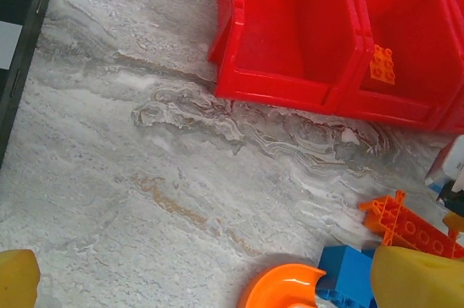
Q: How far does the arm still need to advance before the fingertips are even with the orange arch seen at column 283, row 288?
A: about 12.0 cm
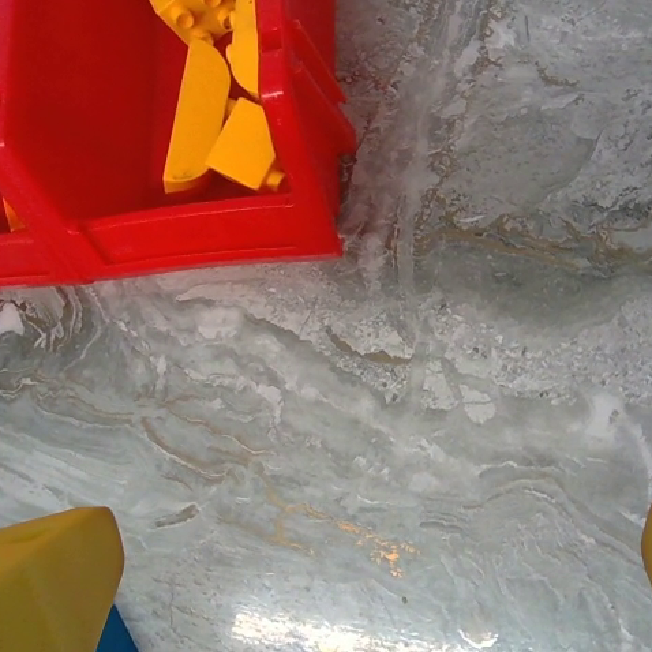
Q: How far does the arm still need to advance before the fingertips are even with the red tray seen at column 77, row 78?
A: about 17.9 cm
